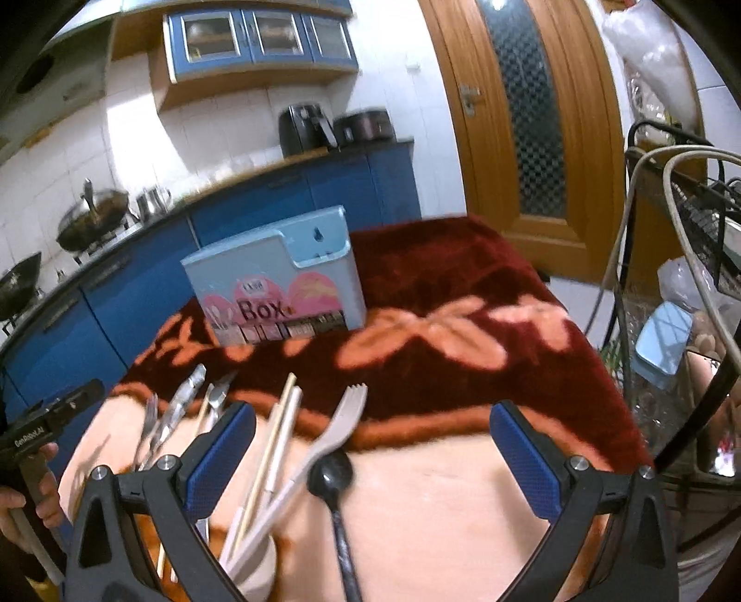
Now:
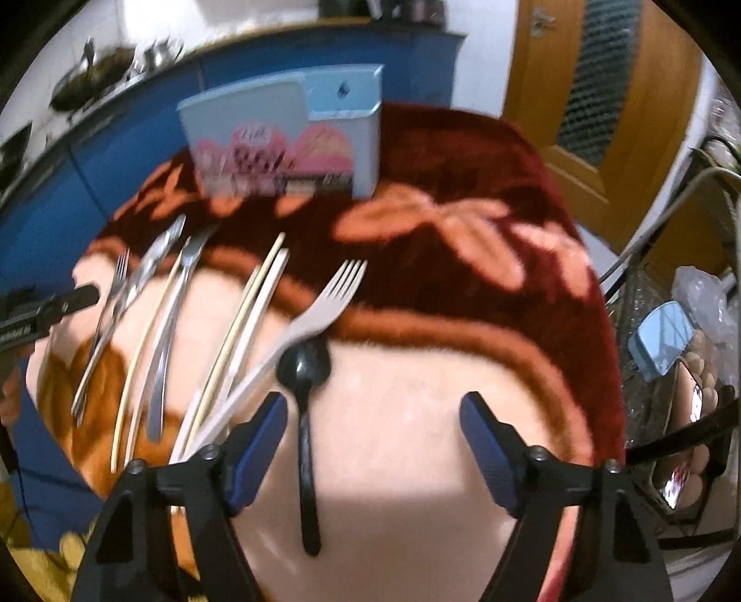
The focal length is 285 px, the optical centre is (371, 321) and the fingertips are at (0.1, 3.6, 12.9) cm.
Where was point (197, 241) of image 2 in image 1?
[220, 386]
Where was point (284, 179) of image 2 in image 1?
[285, 324]
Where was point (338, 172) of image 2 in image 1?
[329, 310]
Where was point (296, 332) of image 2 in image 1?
[319, 449]
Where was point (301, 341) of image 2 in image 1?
[325, 456]
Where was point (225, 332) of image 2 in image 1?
[258, 459]
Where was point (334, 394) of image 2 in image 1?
[360, 493]
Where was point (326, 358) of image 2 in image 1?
[348, 466]
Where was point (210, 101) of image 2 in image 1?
[209, 259]
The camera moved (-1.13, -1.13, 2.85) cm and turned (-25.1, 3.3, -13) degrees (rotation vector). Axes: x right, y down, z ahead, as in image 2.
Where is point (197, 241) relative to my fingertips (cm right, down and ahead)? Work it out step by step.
In image 1: (220, 386)
Lens distortion: too large to triangulate
Depth ≈ 19.3 cm
Right of the camera ≈ -14.0 cm
Down from the camera ≈ -6.5 cm
From the fingertips = (right, down, depth) − fingertips = (-14.0, -6.5, 19.3) − (0.1, 3.6, 12.9) = (-14.1, -10.1, 6.4) cm
Between the fingers? no
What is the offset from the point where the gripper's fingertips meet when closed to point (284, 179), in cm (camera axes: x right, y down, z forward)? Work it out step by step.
In image 1: (285, 324)
Lens distortion: too large to triangulate
Depth ≈ 22.4 cm
Right of the camera ≈ -7.8 cm
Down from the camera ≈ -12.7 cm
From the fingertips = (right, down, depth) − fingertips = (-7.8, -12.7, 22.4) − (0.1, 3.6, 12.9) = (-7.9, -16.3, 9.5) cm
Between the fingers? no
